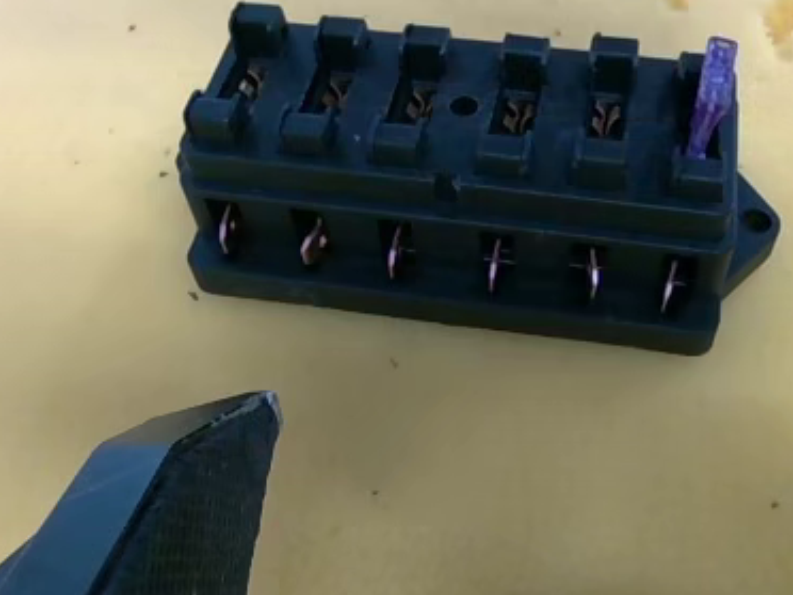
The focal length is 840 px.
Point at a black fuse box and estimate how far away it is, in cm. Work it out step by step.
Location: (461, 184)
Edge pixels: (177, 157), (764, 200)
Apparent span = √((764 - 177)² + (200 - 157)²) = 589 px
Actual span ≈ 9.9 cm
Depth = focal length · actual span / apparent span = 840 · 9.9 / 589 = 14.1 cm
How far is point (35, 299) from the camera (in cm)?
15.0
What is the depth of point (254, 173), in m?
0.13
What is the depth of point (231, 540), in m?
0.09
